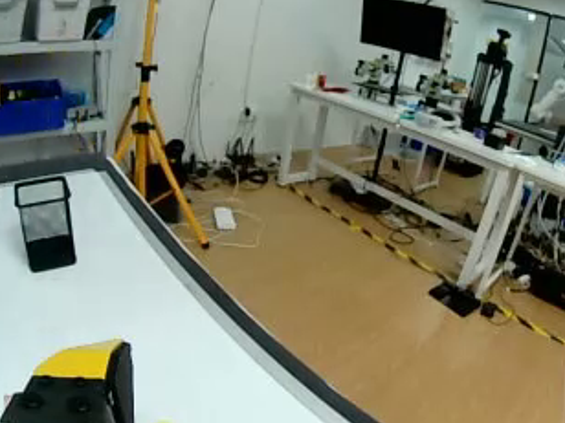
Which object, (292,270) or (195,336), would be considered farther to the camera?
(292,270)

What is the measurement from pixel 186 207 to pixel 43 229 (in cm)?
148.0

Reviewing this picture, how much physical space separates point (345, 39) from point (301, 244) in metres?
2.229

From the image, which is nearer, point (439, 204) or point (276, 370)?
point (276, 370)

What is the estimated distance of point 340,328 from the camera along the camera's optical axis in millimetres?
1555

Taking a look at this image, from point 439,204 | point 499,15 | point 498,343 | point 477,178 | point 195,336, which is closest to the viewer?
point 195,336

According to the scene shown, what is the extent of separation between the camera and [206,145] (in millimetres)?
2908

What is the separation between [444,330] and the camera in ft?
5.151

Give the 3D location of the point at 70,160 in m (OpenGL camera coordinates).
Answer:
(-0.482, 0.103, -0.773)

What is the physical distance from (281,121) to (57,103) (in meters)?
2.062

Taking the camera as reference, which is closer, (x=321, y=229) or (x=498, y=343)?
(x=498, y=343)

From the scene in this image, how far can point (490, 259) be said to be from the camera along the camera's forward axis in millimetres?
1761

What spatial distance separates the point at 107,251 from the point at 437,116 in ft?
6.274

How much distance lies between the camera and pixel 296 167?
10.358 feet

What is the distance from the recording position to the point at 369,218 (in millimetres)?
2506

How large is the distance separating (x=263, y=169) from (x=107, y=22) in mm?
1632

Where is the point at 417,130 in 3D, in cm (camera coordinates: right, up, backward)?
(67.4, 40.7, -183.5)

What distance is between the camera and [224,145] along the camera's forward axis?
9.905ft

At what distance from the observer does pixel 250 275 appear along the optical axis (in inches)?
71.55

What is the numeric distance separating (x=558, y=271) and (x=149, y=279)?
2.388 meters

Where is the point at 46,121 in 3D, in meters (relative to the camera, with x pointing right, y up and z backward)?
(-1.145, 0.391, -1.565)

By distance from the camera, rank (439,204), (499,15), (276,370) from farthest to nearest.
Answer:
(499,15) > (439,204) > (276,370)

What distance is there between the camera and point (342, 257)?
6.727ft
